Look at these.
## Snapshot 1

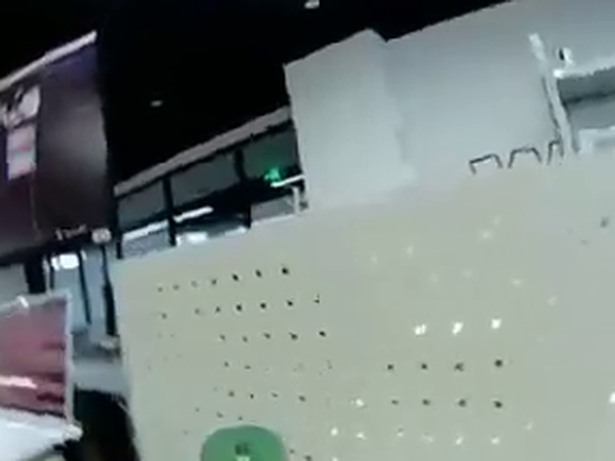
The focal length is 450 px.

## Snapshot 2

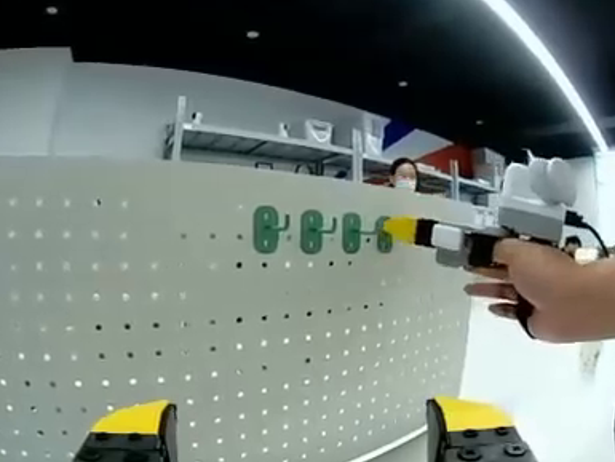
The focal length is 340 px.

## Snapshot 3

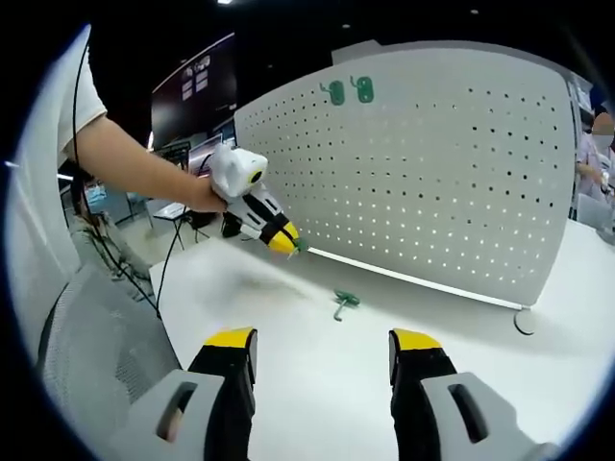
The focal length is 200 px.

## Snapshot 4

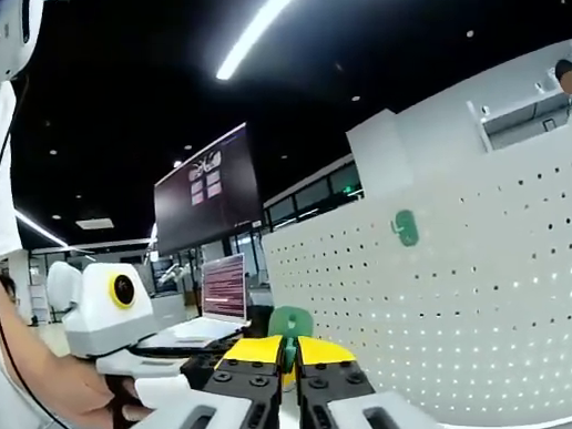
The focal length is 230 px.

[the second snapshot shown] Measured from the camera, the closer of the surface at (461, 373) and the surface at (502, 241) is the surface at (502, 241).
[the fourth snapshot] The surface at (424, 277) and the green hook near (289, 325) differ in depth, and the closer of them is the green hook near (289, 325).
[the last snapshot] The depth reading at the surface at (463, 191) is 0.20m.
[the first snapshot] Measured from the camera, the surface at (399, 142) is 2.76m away.
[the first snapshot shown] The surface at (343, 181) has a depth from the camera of 2.91m.
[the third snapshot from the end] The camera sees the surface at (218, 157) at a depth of 2.74m.
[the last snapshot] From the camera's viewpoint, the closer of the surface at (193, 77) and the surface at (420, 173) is the surface at (193, 77).
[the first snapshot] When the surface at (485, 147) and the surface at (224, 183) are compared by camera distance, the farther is the surface at (224, 183).
